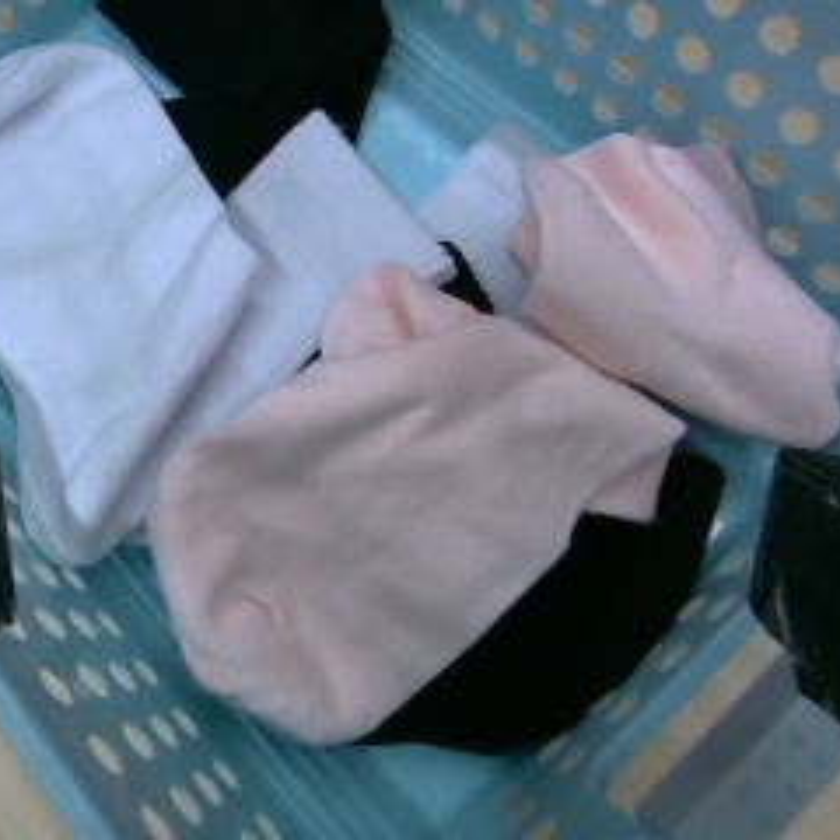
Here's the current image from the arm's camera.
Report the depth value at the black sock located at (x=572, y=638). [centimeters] 17.5
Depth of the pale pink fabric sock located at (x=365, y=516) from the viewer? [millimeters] 168
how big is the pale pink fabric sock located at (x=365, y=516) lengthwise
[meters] 0.107
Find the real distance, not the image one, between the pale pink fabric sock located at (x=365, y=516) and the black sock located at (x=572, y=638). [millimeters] 57
